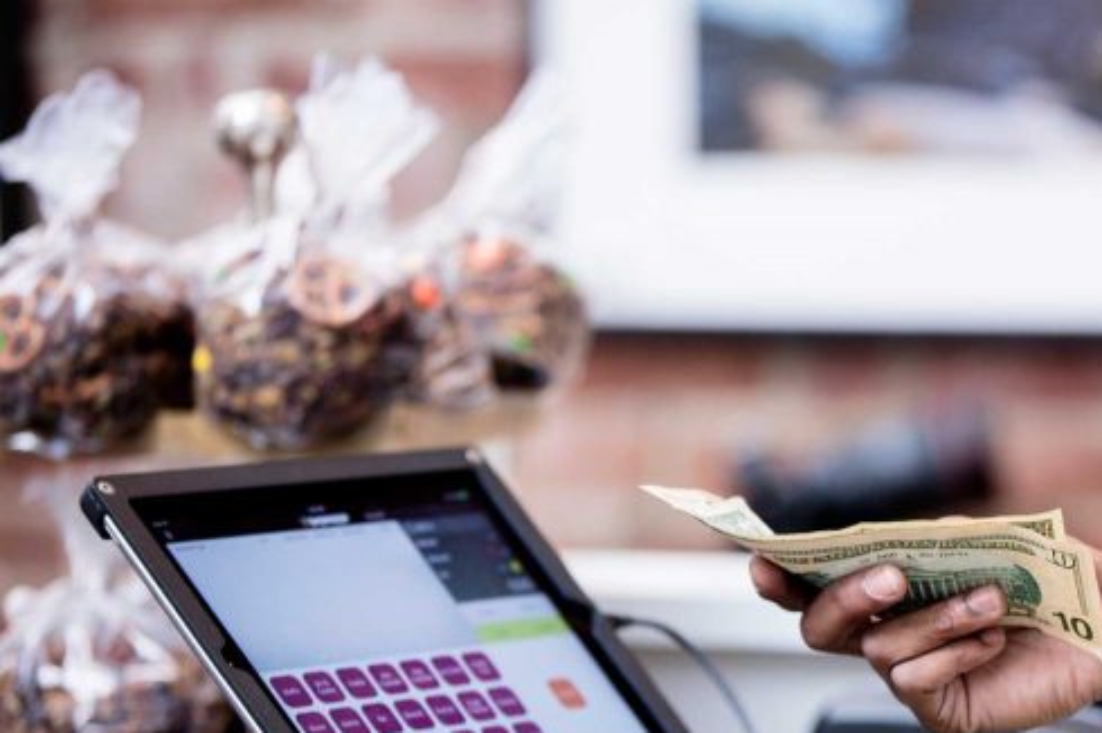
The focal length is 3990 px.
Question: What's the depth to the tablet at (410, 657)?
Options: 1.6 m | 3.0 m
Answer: 1.6 m

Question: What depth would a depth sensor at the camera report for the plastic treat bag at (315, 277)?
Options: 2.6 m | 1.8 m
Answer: 1.8 m

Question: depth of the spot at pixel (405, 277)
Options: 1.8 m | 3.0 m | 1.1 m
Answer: 1.8 m

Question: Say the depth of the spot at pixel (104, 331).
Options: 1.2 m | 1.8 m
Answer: 1.8 m

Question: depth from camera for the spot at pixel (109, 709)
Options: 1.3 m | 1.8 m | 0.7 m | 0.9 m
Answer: 1.8 m

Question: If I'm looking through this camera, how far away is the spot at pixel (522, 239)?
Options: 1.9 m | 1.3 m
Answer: 1.9 m

